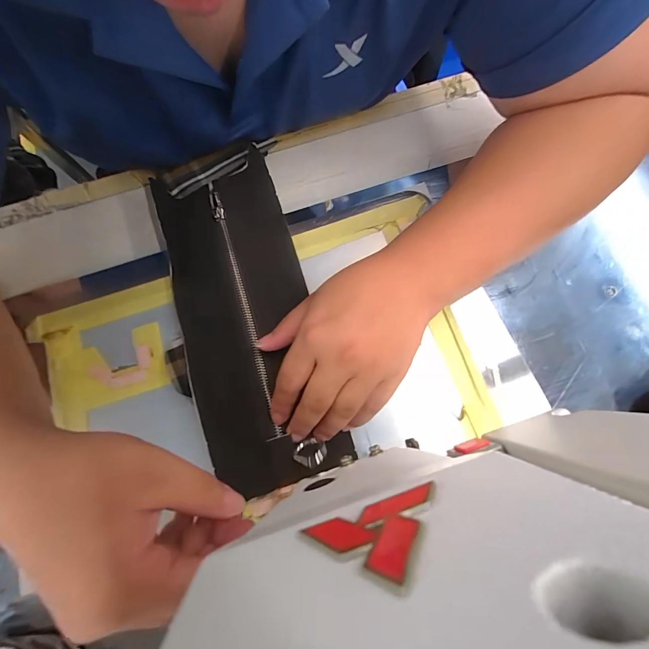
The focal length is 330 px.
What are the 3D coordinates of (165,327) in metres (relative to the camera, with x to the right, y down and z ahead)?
(-0.143, 0.002, 0.302)

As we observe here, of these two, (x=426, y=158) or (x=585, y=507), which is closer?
(x=585, y=507)

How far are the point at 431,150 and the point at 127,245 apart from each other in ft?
1.098

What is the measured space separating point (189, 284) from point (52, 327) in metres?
0.127

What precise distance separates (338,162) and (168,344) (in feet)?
0.862

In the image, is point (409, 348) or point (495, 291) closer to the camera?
point (409, 348)

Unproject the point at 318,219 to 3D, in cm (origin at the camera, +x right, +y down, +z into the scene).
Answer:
(-0.6, -10.1, 32.4)

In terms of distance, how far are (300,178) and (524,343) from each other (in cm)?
27.5

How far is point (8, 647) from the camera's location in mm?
230

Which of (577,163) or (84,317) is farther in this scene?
(84,317)

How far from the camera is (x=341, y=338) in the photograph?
228 mm

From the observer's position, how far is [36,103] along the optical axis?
212 mm

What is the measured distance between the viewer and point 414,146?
0.368m

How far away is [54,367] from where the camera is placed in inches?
11.69

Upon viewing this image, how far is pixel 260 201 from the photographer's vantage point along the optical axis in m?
0.322

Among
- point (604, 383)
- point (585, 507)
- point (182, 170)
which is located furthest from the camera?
point (182, 170)

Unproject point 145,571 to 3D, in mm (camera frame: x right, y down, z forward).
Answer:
(-84, 116, 157)

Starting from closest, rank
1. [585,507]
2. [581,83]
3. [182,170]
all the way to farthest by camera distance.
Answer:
1. [585,507]
2. [581,83]
3. [182,170]

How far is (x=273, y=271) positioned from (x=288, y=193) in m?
0.102

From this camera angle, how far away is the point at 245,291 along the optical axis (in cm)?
30.6

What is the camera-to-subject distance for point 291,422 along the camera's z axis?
0.870 ft

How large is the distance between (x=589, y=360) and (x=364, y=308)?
0.723ft

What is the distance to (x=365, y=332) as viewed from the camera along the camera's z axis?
0.745 feet
